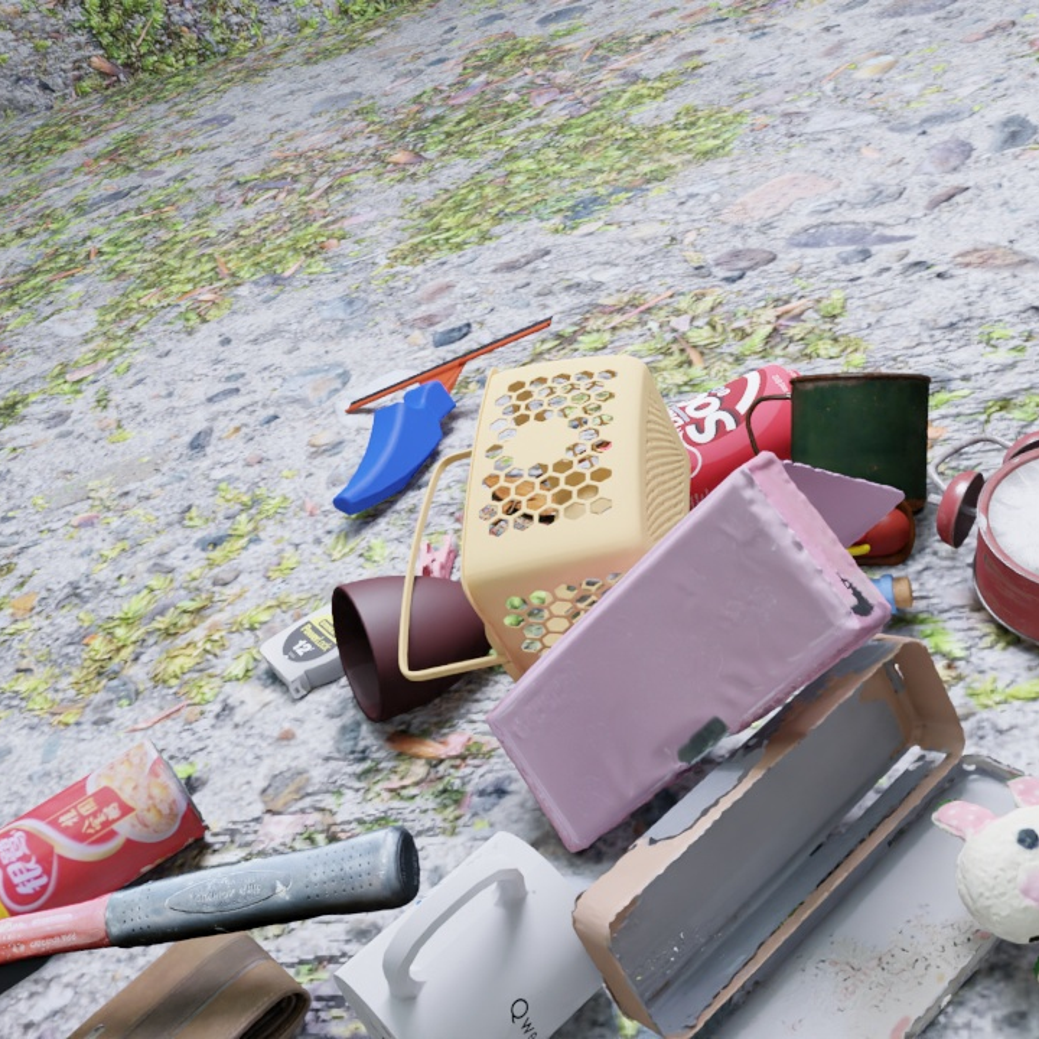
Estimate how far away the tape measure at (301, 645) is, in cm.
89.5
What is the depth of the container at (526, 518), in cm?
76.9
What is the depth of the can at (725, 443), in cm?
88.9
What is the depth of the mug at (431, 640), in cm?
83.4
